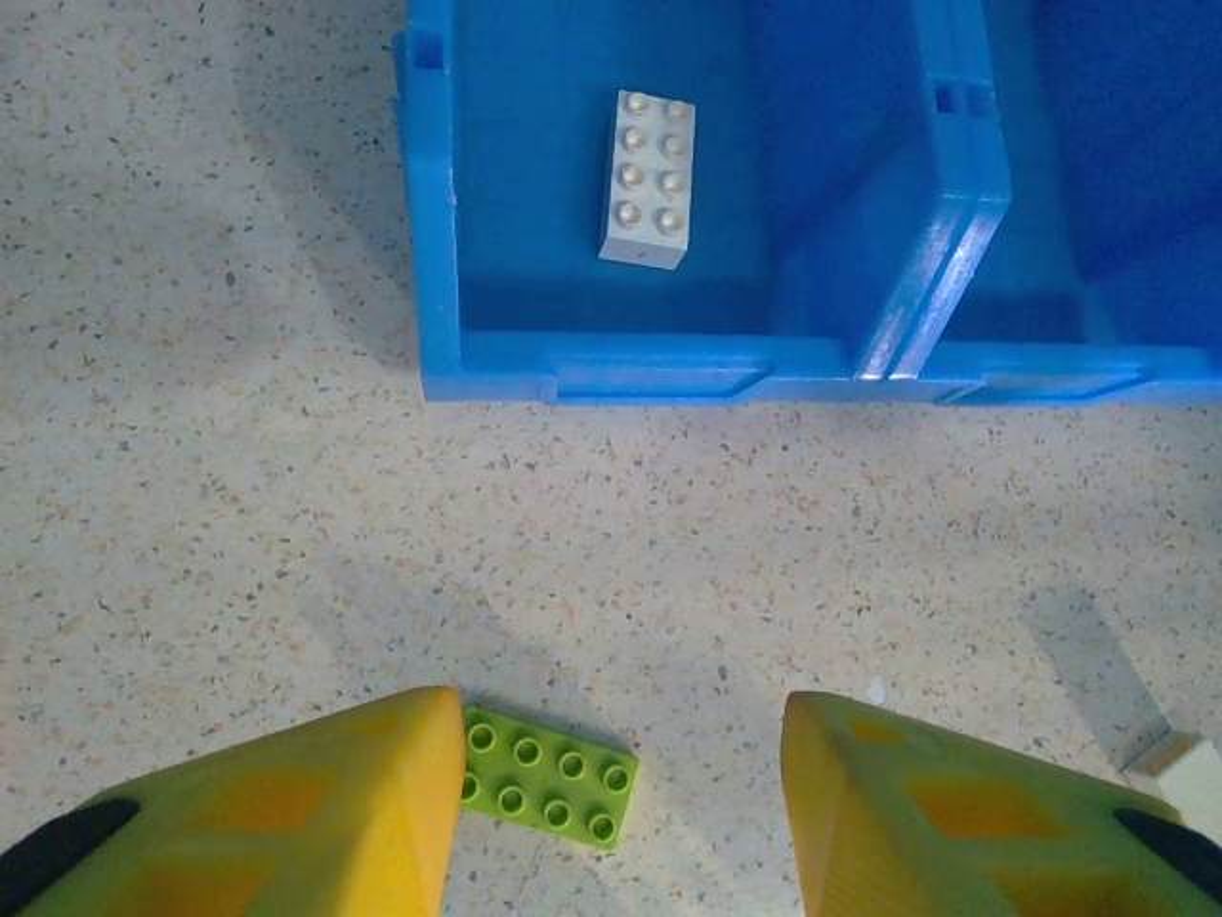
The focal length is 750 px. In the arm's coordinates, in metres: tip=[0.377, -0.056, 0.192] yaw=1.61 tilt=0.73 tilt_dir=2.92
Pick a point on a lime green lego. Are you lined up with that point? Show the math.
Lime green lego: pixel (550, 774)
Going straight down, the gripper lands at: (511, 663)
Gap right in the image ~ 0.015 m
Gap up in the image ~ -0.036 m
Image right, in the arm's axes = (cos(yaw), sin(yaw)) = (cos(1.61), sin(1.61)) = (-0.039, 0.999)
Image up, in the arm's axes = (-sin(yaw), cos(yaw)) = (-0.999, -0.039)
Move = gap right * image right + gap up * image up = 0.015 * (-0.039, 0.999) + (-0.036) * (-0.999, -0.039) = (0.035, 0.016) m
Target = tip + move = (0.377, -0.056) + (0.035, 0.016) = (0.412, -0.040) m
Distance to move = sqrt(0.035**2 + 0.016**2) = 0.038 m
Lined up (within 0.02 m)? 0.038 >= 0.02, so no
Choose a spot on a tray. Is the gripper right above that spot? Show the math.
Tray: pixel (631, 363)
Going straight down, the gripper lands at: (511, 663)
Gap right in the image ~ 0.031 m
Gap up in the image ~ 0.095 m
Image right, in the arm's axes = (cos(yaw), sin(yaw)) = (cos(1.61), sin(1.61)) = (-0.039, 0.999)
Image up, in the arm's axes = (-sin(yaw), cos(yaw)) = (-0.999, -0.039)
Move = gap right * image right + gap up * image up = 0.031 * (-0.039, 0.999) + 0.095 * (-0.999, -0.039) = (-0.096, 0.027) m
Target = tip + move = (0.377, -0.056) + (-0.096, 0.027) = (0.281, -0.029) m
Distance to move = sqrt((-0.096)**2 + 0.027**2) = 0.100 m
Lined up (within 0.02 m)? 0.100 >= 0.02, so no
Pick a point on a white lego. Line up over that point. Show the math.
White lego: pixel (648, 149)
Going straight down, the gripper lands at: (511, 663)
Gap right in the image ~ 0.044 m
Gap up in the image ~ 0.193 m
Image right, in the arm's axes = (cos(yaw), sin(yaw)) = (cos(1.61), sin(1.61)) = (-0.039, 0.999)
Image up, in the arm's axes = (-sin(yaw), cos(yaw)) = (-0.999, -0.039)
Move = gap right * image right + gap up * image up = 0.044 * (-0.039, 0.999) + 0.193 * (-0.999, -0.039) = (-0.195, 0.036) m
Target = tip + move = (0.377, -0.056) + (-0.195, 0.036) = (0.182, -0.020) m
Distance to move = sqrt((-0.195)**2 + 0.036**2) = 0.198 m
Already lined up (within 0.02 m)? 0.198 >= 0.02, so no
